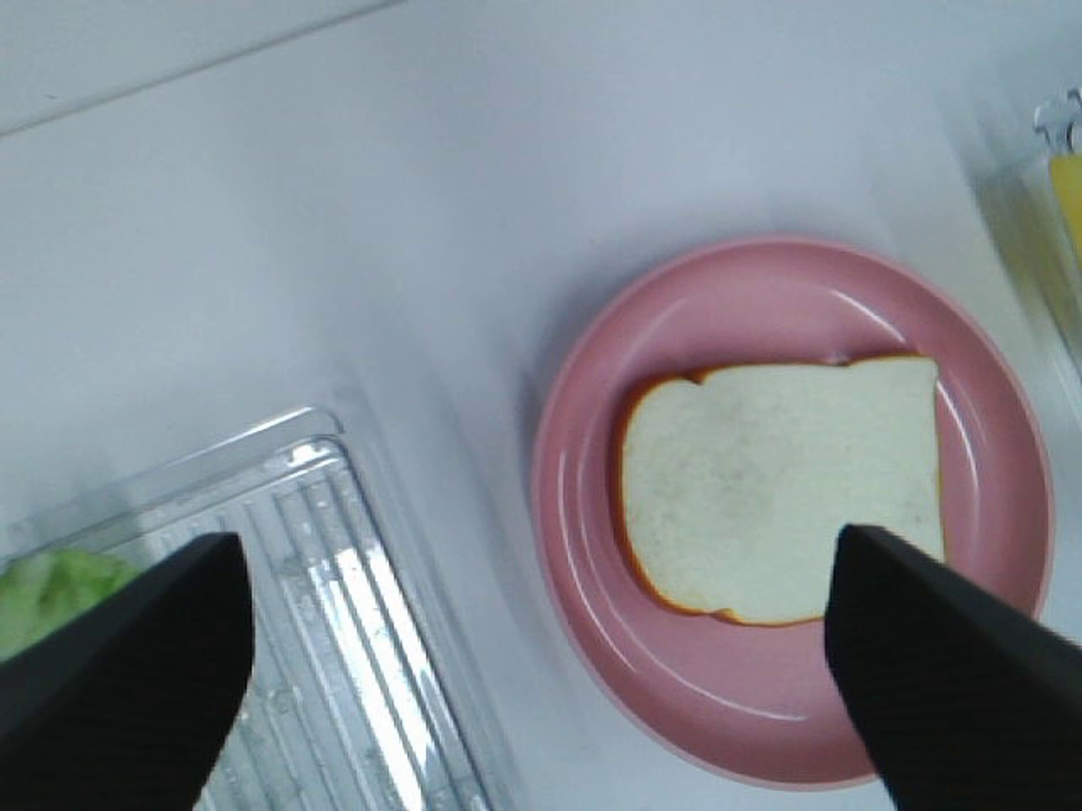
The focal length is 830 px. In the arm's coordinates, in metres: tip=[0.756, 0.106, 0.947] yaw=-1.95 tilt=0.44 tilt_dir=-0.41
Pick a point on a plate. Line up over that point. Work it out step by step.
Plate: pixel (746, 700)
Spot straight below the gripper: (516, 488)
Error right in the picture ≈ 0.093 m
Error up in the picture ≈ -0.081 m
Picture right, in the arm's axes = (cos(yaw), sin(yaw)) = (cos(-1.95), sin(-1.95)) = (-0.370, -0.929)
Picture up, in the arm's axes = (-sin(yaw), cos(yaw)) = (0.929, -0.370)
Move = error right × picture right + error up × picture up = 0.093 × (-0.370, -0.929) + (-0.081) × (0.929, -0.370) = (-0.110, -0.056) m
Goal = tip + move = (0.756, 0.106) + (-0.110, -0.056) = (0.646, 0.050) m
Distance to move = √((-0.110)² + (-0.056)²) = 0.123 m
Lined up before the move (within 0.02 m)? 0.123 ≥ 0.02, so no
